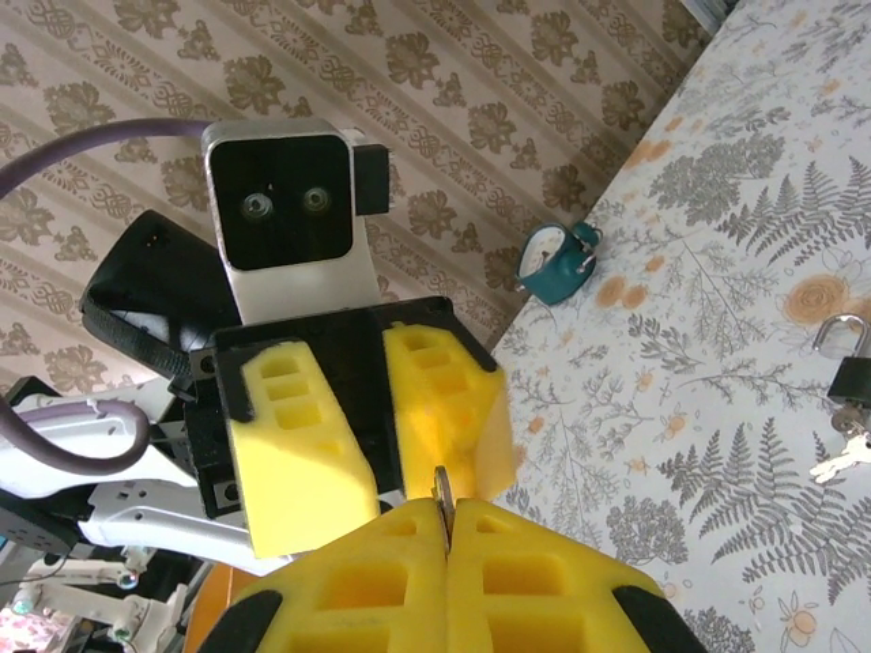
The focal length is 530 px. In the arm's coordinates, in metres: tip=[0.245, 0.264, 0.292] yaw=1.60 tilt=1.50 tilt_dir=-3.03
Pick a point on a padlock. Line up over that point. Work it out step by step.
Padlock: pixel (849, 374)
Going straight down, the gripper lands: below the picture
Error right in the picture ~ 0.070 m
Error up in the picture ~ 0.189 m
Picture right, in the arm's axes = (cos(yaw), sin(yaw)) = (cos(1.60), sin(1.60)) = (-0.029, 1.000)
Picture up, in the arm's axes = (-sin(yaw), cos(yaw)) = (-1.000, -0.029)
Move = error right * picture right + error up * picture up = 0.070 * (-0.029, 1.000) + 0.189 * (-1.000, -0.029) = (-0.191, 0.065) m
Goal = tip + move = (0.245, 0.264) + (-0.191, 0.065) = (0.054, 0.329) m
Length of the move = sqrt((-0.191)**2 + 0.065**2) = 0.202 m
Already lined up (within 0.02 m)? 0.202 >= 0.02, so no
